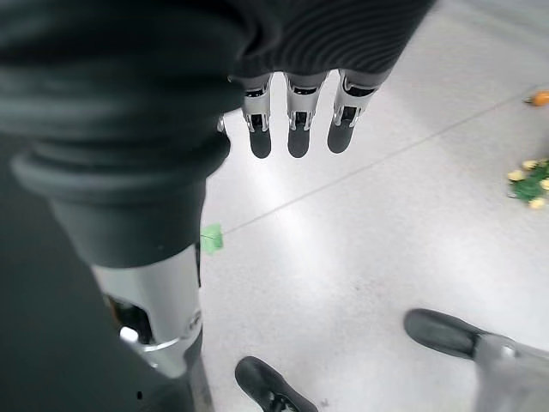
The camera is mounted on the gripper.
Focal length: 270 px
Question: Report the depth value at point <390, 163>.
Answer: 0.624 m

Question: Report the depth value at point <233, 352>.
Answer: 0.594 m

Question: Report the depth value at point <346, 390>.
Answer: 0.536 m

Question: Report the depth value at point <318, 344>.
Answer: 0.564 m

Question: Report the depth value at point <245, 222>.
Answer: 0.664 m

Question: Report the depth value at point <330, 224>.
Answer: 0.619 m

